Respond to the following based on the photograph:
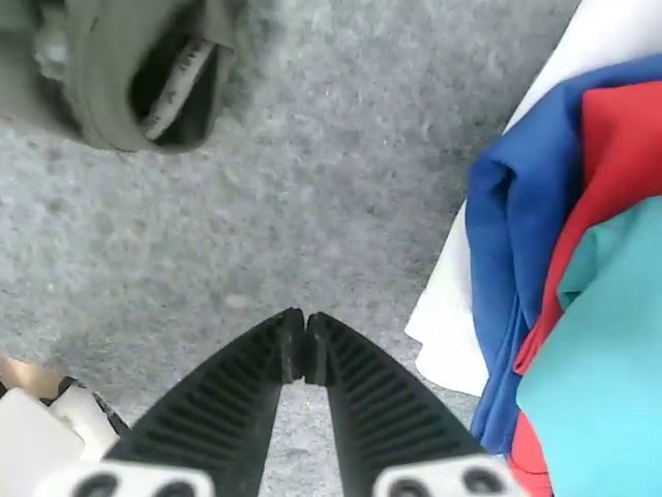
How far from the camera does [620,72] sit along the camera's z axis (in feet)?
0.488

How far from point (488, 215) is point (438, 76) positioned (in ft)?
0.183

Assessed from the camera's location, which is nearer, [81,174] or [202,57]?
[202,57]

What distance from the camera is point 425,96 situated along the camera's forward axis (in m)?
0.172

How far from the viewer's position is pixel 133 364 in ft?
0.723

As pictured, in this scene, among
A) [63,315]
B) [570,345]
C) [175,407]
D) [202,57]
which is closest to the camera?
[175,407]

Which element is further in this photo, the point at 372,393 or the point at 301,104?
the point at 301,104

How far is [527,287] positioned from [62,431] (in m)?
0.207

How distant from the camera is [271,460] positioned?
0.820 feet

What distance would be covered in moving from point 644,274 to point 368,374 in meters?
0.072

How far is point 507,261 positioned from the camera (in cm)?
16.2

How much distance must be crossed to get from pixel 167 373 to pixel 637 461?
190 millimetres

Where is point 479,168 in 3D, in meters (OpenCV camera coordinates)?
(0.044, -0.025, 0.147)

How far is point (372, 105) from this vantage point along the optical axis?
17.3 cm

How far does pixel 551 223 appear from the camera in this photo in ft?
0.491

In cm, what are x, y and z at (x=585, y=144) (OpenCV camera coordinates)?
(7.7, -3.3, 14.8)

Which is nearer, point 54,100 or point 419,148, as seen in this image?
point 54,100

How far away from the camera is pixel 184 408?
0.090 meters

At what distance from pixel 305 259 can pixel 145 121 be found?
8.1 cm

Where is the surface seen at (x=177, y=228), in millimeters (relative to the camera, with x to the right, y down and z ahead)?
(-67, -9, 193)

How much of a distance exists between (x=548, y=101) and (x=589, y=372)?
0.274 feet

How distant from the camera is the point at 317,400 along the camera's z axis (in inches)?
9.16

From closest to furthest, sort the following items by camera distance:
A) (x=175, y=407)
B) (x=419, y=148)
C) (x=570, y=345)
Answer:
(x=175, y=407), (x=570, y=345), (x=419, y=148)
